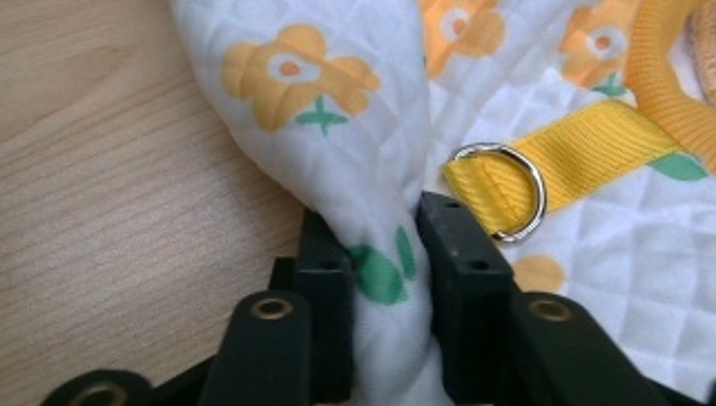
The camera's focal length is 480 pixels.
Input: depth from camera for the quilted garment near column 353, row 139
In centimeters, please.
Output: 8.0 centimetres
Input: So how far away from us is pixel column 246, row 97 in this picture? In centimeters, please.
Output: 8.1 centimetres
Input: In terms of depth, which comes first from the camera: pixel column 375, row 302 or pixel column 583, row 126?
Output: pixel column 375, row 302
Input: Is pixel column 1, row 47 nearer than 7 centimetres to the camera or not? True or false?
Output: false
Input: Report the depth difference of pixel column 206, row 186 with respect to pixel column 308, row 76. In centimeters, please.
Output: 3.3 centimetres
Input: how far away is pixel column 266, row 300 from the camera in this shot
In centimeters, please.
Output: 7.0 centimetres
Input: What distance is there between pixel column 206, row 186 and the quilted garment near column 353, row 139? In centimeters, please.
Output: 4.9 centimetres
